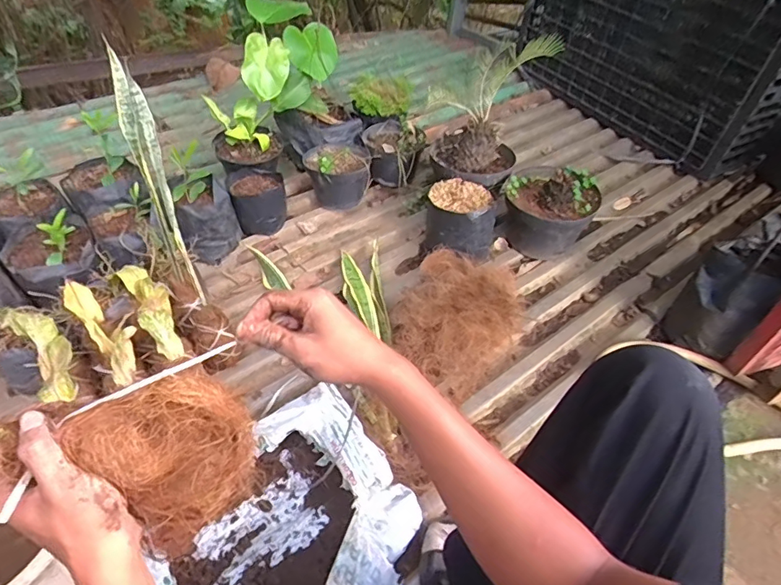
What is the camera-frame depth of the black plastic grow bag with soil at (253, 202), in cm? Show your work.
Opposite edges: (248, 168), (248, 236)
Physical size across the view ≈ 16.7 cm
Size in the image = 236 - 168 = 68 px
Focal length ≈ 490 px
Depth = focal length * physical size / size in the image = 490 * 16.7 / 68 = 120.3 cm
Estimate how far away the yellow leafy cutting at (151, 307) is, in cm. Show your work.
Opposite edges: (134, 265), (177, 360)
Physical size across the view ≈ 18.1 cm
Size in the image = sqrt((177 - 134)^2 + (360 - 265)^2) = 104 px
Depth = focal length * physical size / size in the image = 490 * 18.1 / 104 = 85.3 cm
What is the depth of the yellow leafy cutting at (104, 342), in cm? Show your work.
Opposite edges: (68, 280), (133, 382)
Physical size across the view ≈ 20.1 cm
Size in the image = sqrt((133 - 68)^2 + (382 - 280)^2) = 121 px
Depth = focal length * physical size / size in the image = 490 * 20.1 / 121 = 81.4 cm
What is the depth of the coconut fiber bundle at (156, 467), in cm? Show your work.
Opposite edges: (67, 420), (187, 552)
Physical size across the view ≈ 13.5 cm
Size in the image = sqrt((187 - 67)^2 + (552 - 420)^2) = 178 px
Depth = focal length * physical size / size in the image = 490 * 13.5 / 178 = 37.2 cm
